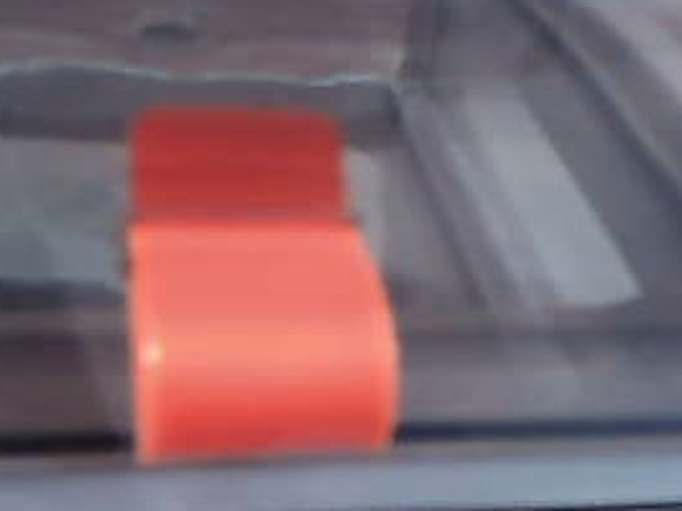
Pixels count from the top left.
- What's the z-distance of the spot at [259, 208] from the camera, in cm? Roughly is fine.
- 8 centimetres
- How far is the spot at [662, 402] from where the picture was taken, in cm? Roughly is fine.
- 10 centimetres
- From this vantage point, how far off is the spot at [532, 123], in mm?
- 84 millimetres
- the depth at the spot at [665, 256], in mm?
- 94 millimetres
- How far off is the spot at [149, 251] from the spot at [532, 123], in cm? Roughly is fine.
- 3 centimetres
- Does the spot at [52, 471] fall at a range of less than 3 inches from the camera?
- no
